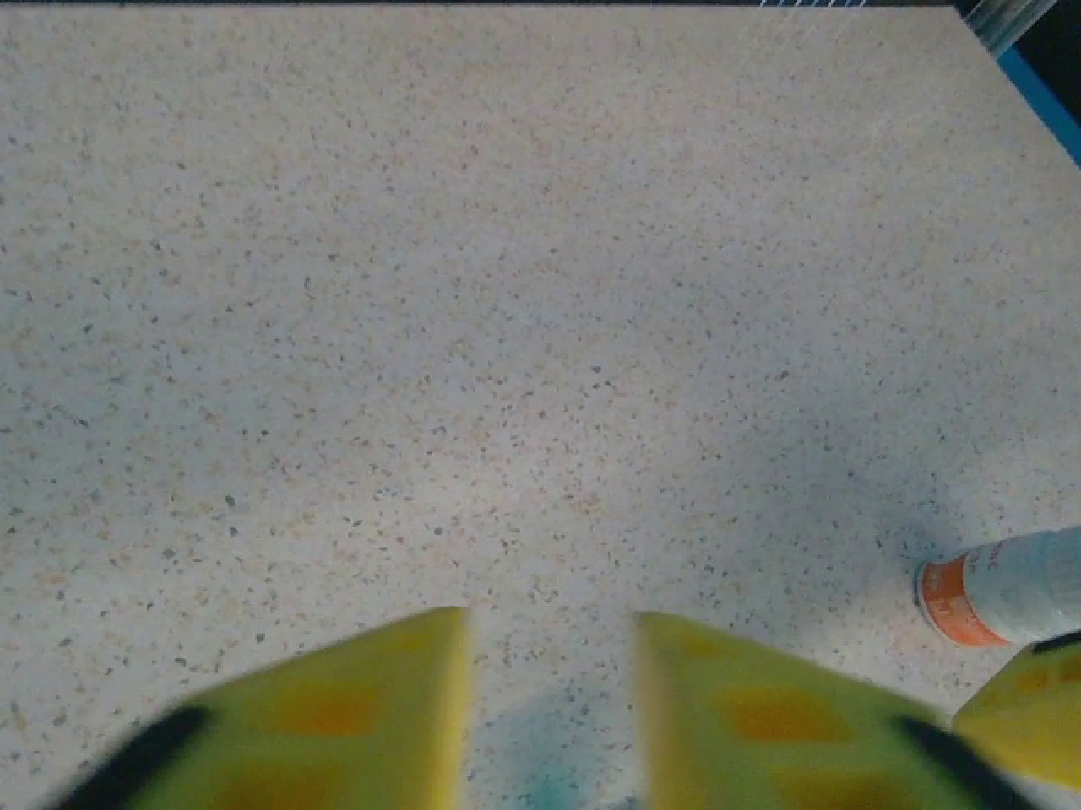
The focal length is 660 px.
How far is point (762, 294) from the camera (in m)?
0.37
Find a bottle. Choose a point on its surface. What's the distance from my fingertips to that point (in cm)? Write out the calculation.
Where the fingertips would meet: pixel (549, 645), depth ≈ 9.3 cm
Bottle: pixel (1010, 591), depth ≈ 27.2 cm
Forward = object depth - fingertip depth = 27.2 - 9.3 = 17.9 cm
Right of the fingertips ≈ 19.6 cm
Down from the fingertips ≈ 4.4 cm
Total distance = √(forward² + right² + down²) = √(17.9² + 19.6² + 4.4²) = 26.9 cm
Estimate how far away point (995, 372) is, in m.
0.40
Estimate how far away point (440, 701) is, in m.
0.07
